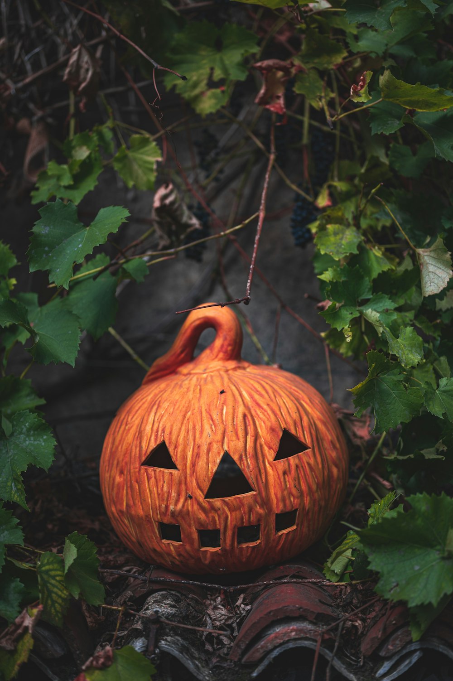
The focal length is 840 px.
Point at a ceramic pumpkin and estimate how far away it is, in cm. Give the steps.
Location: (220, 458)
Opposite edges: (196, 311), (241, 568)
Size in the image = √((241 − 196)² + (568 − 311)²) = 261 px
True size ≈ 25.0 cm
Distance = focal length × true size / size in the image = 840 × 25.0 / 261 = 80.5 cm
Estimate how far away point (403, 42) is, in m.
0.881
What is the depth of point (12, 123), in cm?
109.9
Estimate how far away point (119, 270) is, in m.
0.926
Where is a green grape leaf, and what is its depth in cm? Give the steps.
Location: (68, 238)
Opposite edges: (30, 262), (122, 208)
Size in the image = √((122 − 30)² + (262 − 208)²) = 107 px
True size ≈ 10.5 cm
Distance = focal length × true size / size in the image = 840 × 10.5 / 107 = 82.4 cm
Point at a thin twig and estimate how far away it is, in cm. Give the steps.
Location: (219, 221)
Opposite edges: (121, 66), (361, 374)
Size in the image = √((361 − 121)² + (374 − 66)²) = 390 px
True size ≈ 47.9 cm
Distance = focal length × true size / size in the image = 840 × 47.9 / 390 = 103.2 cm
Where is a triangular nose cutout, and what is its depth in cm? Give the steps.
Location: (228, 480)
Opposite edges: (217, 498), (236, 462)
Size in the image = √((236 − 217)² + (498 − 462)²) = 41 px
True size ≈ 4.2 cm
Distance = focal length × true size / size in the image = 840 × 4.2 / 41 = 86.0 cm
